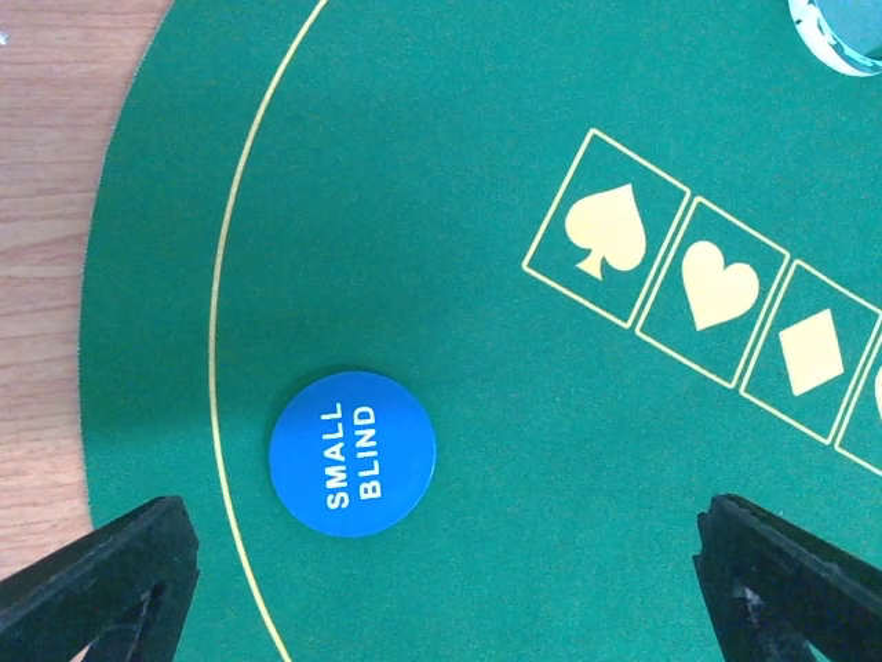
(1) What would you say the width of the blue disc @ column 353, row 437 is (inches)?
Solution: 1.9 in
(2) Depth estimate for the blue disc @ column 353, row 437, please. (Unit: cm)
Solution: 15.9 cm
